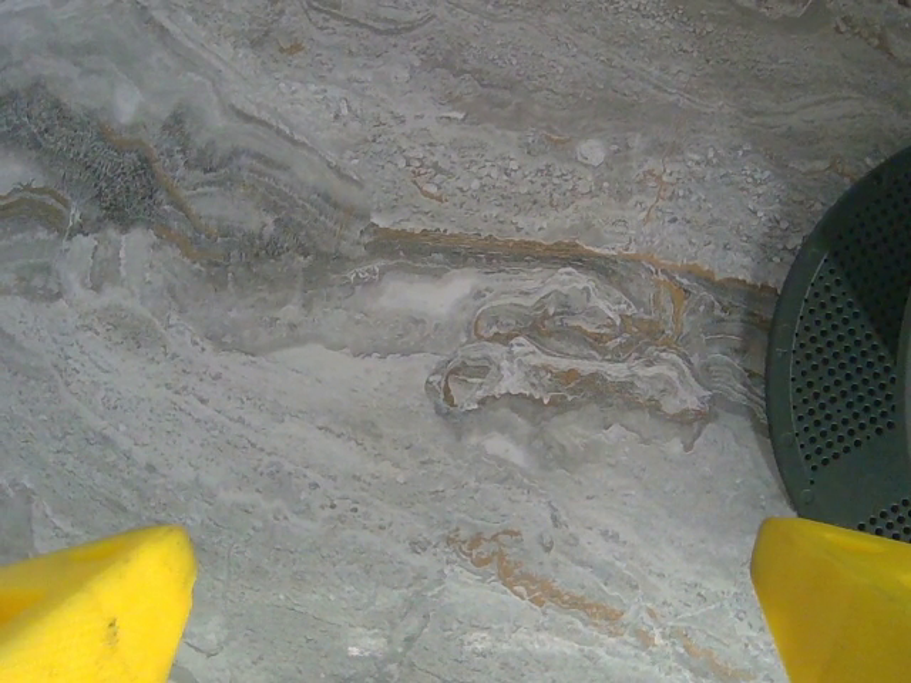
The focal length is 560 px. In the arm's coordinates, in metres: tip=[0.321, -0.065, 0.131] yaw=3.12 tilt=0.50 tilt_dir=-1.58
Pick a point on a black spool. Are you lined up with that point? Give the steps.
Black spool: pixel (840, 342)
Where the gripper would land: (472, 451)
Error right in the image ≈ 0.135 m
Error up in the image ≈ 0.040 m
Image right, in the arm's axes = (cos(yaw), sin(yaw)) = (cos(3.12), sin(3.12)) = (-1.000, 0.022)
Image up, in the arm's axes = (-sin(yaw), cos(yaw)) = (-0.022, -1.000)
Move = error right × image right + error up × image up = 0.135 × (-1.000, 0.022) + 0.040 × (-0.022, -1.000) = (-0.136, -0.037) m
Target = tip + move = (0.321, -0.065) + (-0.136, -0.037) = (0.185, -0.102) m
Length of the move = √((-0.136)² + (-0.037)²) = 0.141 m
Lined up (within 0.02 m)? 0.141 ≥ 0.02, so no
